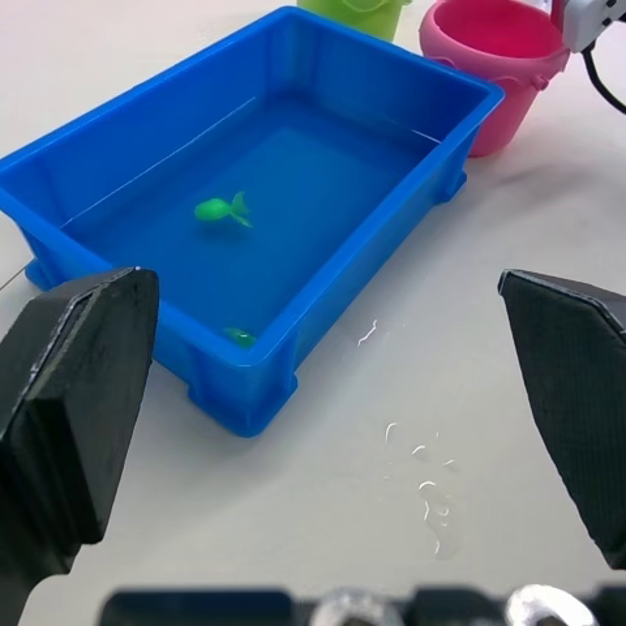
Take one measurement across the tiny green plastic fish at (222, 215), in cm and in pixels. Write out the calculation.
Real size ≈ 2.8 cm
Edges: (203, 220), (247, 209)
Size in pixels = √((247 − 203)² + (220 − 209)²) = 45 px
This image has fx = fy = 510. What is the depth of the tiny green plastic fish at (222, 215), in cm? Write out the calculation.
Depth = focal length × real size / size in pixels = 510 × 2.8 / 45 = 31.7 cm
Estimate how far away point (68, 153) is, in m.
0.248
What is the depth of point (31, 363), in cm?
5.9
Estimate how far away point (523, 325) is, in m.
0.089
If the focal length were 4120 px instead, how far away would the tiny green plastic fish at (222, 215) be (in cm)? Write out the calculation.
Depth = focal length × real size / size in pixels = 4120 × 2.8 / 45 = 256.4 cm
